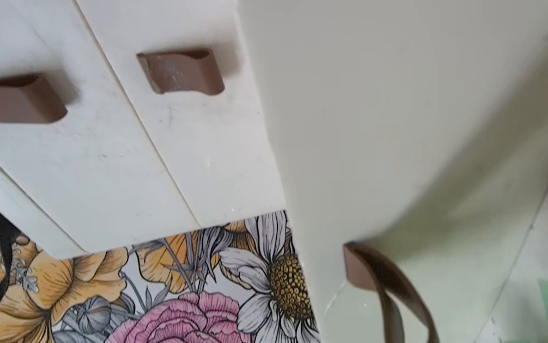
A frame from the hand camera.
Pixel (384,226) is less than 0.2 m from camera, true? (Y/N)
Y

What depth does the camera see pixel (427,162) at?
0.087 m

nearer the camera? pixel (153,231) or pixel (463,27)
pixel (463,27)

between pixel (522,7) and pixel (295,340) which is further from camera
pixel (295,340)

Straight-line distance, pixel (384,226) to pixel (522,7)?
0.064 m

